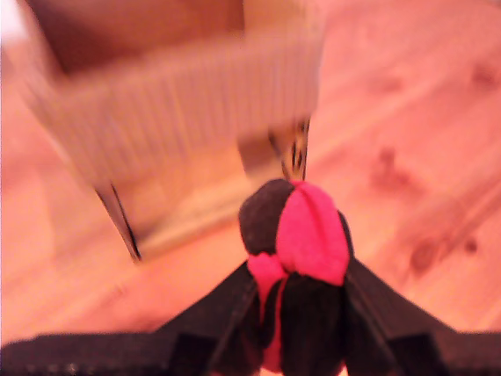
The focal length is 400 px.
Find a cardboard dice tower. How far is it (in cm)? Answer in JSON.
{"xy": [172, 73], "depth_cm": 20.5}
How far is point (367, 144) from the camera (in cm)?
40.0
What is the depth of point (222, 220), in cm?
34.0
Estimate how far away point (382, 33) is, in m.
0.52
